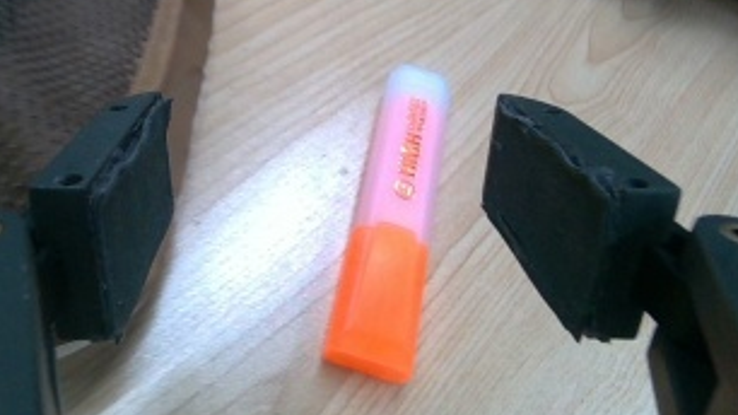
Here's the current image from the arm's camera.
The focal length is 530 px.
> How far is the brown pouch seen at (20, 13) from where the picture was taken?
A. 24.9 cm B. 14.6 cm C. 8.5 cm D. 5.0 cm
B
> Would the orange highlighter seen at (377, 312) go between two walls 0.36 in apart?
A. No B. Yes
A
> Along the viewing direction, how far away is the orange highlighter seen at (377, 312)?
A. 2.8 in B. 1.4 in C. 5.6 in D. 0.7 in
C
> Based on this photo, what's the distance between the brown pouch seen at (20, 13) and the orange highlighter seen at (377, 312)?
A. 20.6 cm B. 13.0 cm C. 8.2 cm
B
